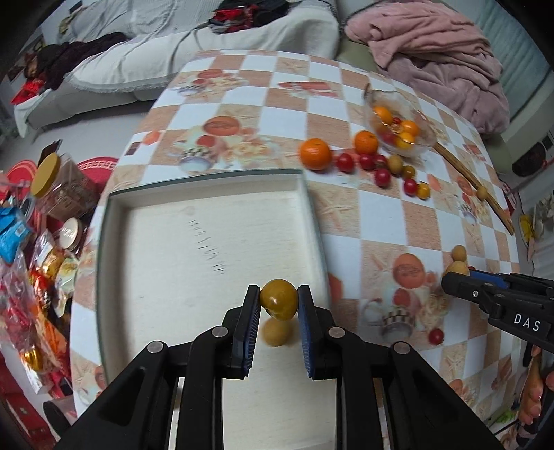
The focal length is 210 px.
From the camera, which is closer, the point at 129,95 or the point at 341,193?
the point at 341,193

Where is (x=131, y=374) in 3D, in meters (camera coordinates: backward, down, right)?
(-0.045, 0.044, -0.047)

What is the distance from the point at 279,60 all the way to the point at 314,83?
102mm

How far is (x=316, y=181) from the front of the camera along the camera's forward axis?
0.237m

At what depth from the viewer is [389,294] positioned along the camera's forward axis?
200 mm

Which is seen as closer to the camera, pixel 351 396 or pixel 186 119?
pixel 351 396

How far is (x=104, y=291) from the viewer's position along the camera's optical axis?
5.79 inches

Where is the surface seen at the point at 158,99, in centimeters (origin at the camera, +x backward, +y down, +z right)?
(-27.2, -23.8, -20.9)

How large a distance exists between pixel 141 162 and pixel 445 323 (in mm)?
442

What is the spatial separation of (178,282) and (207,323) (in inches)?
1.84

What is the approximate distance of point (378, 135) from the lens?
0.248 m

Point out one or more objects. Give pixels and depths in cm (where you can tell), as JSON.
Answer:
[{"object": "olive-yellow cherry tomato", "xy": [278, 305], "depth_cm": 11.1}, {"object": "tan round fruit", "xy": [276, 333], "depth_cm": 15.5}, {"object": "wooden strip", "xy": [467, 172]}, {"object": "white tray", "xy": [207, 180], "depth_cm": 19.2}, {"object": "pink blanket", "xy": [432, 45]}]

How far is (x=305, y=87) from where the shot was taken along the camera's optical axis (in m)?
0.303

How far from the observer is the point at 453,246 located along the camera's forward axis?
22.9 centimetres

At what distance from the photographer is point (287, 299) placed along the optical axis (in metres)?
0.112

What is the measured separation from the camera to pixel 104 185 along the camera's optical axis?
41.3cm

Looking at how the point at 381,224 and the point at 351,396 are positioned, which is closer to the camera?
the point at 351,396

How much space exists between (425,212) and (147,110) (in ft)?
4.771
